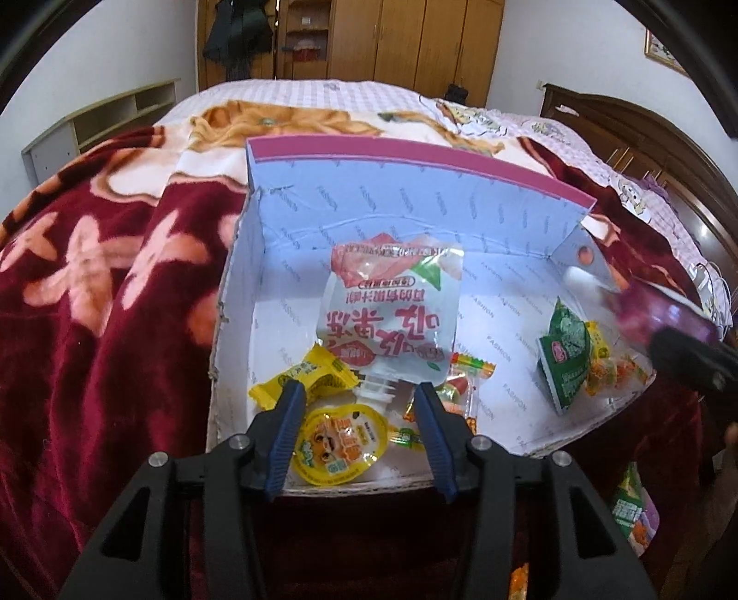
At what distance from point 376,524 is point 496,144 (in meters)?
0.77

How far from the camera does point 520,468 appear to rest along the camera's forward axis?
0.210 ft

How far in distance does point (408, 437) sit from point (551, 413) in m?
0.11

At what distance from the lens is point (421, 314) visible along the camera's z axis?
124 millimetres

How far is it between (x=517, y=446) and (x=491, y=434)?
0.02 m

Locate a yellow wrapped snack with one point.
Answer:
(305, 377)

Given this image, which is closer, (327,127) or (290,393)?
(290,393)

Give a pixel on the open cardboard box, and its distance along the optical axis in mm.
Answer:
(461,203), 184 mm

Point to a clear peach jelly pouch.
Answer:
[391,314]

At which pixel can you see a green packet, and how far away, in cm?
(565,355), 14.0 cm

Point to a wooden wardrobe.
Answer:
(415, 38)

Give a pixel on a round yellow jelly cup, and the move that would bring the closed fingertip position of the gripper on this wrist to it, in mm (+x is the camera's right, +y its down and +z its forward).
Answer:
[337,442], offset (-8, 19, -18)

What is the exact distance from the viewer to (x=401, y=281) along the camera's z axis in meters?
0.13

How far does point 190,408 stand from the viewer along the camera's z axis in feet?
0.40

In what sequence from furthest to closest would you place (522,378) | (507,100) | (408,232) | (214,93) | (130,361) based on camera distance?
(507,100), (214,93), (408,232), (522,378), (130,361)

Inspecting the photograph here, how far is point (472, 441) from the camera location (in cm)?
7.4

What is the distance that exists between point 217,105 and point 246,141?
485 millimetres

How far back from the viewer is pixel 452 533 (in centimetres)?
9.8

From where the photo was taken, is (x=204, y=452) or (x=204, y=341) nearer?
(x=204, y=452)

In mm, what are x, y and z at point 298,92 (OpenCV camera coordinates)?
(-167, -633, 605)

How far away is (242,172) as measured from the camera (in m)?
0.27

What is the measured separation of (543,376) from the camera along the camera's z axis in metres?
0.16

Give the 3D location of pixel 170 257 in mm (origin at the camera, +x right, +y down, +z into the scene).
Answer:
(-126, -39, 159)
